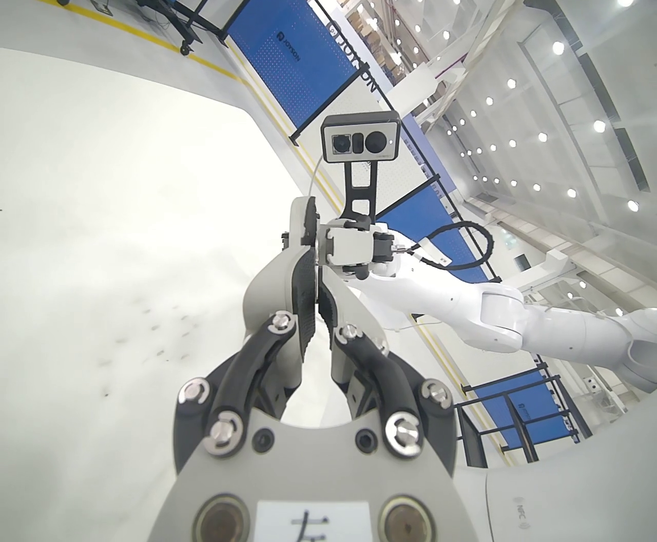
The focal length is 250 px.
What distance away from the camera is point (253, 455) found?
0.207ft

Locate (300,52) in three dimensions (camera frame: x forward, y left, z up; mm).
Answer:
(2706, 210, 2522)

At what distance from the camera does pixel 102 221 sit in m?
0.238

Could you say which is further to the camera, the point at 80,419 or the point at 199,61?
the point at 199,61

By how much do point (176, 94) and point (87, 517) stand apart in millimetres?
573

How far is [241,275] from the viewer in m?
0.363

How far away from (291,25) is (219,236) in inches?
138.85

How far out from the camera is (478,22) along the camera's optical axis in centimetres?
394.4

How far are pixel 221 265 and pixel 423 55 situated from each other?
24.108 feet

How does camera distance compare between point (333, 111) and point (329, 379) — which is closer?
point (329, 379)

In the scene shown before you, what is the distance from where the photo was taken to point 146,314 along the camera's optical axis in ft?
0.769

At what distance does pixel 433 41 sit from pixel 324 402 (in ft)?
24.262

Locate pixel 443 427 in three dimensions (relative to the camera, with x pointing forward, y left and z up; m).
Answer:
(0.070, -0.037, -0.046)

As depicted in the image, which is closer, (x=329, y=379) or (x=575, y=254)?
(x=329, y=379)

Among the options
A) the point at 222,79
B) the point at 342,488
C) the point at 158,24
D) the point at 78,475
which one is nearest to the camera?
the point at 342,488

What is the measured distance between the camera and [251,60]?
287.9 centimetres

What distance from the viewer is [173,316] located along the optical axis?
255mm

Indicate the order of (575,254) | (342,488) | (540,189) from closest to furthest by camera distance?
(342,488) → (575,254) → (540,189)

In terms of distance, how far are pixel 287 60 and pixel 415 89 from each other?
11.318 feet

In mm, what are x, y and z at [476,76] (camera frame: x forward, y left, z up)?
(5136, -3528, 4352)

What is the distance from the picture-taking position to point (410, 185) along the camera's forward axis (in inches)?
109.52

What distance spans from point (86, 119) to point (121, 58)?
5.931 feet

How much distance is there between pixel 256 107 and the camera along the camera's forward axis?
2.688m
